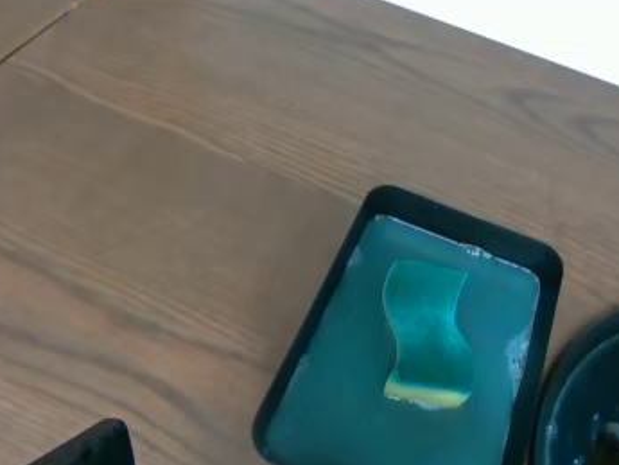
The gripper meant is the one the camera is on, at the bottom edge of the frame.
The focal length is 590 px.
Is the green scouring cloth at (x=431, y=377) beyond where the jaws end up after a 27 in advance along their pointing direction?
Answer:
Nope
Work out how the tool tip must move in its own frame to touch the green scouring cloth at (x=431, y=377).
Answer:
2.1 in to the right, 8.5 in down, 11.3 in forward
